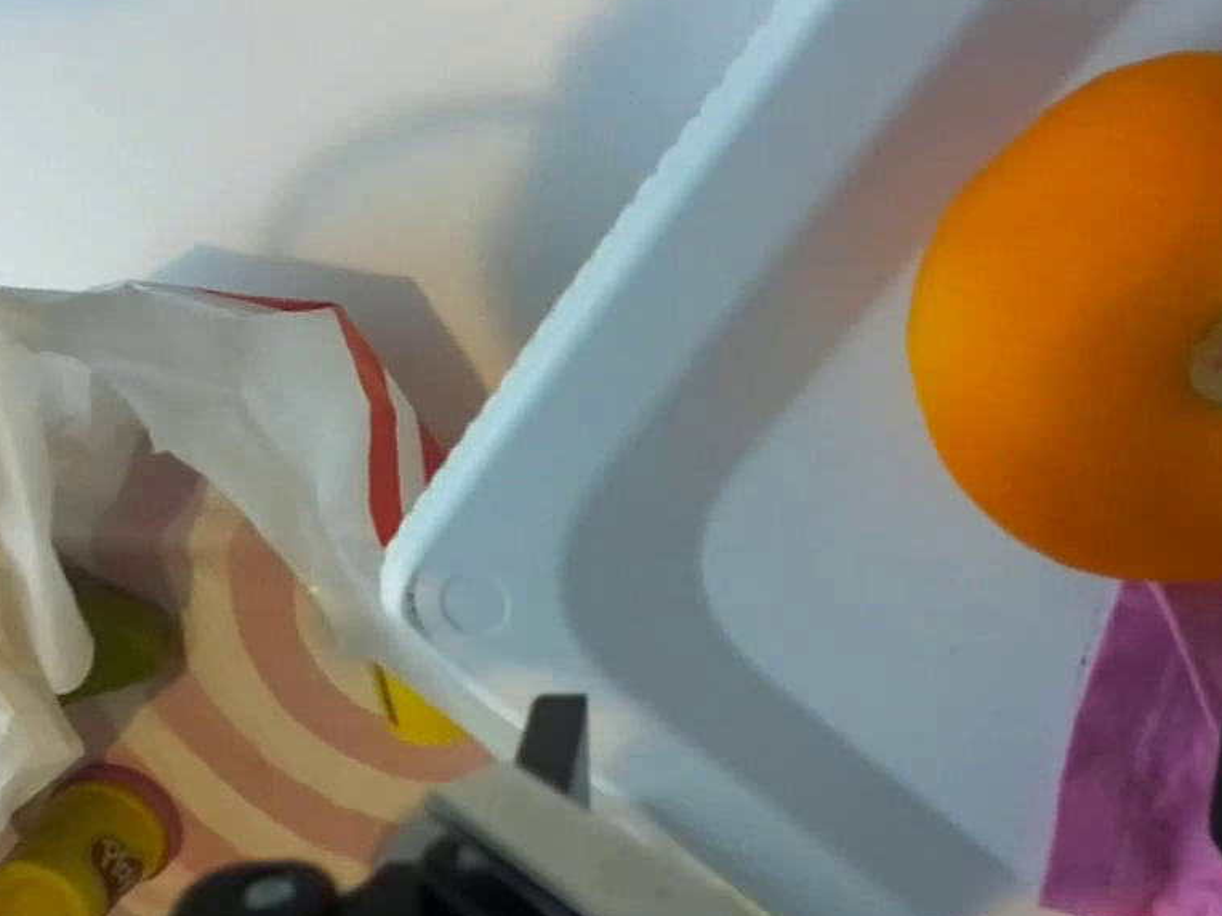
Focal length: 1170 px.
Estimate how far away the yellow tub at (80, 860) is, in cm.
41.6
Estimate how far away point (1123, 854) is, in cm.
23.2
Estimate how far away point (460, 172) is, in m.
0.340
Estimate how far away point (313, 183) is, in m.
0.347
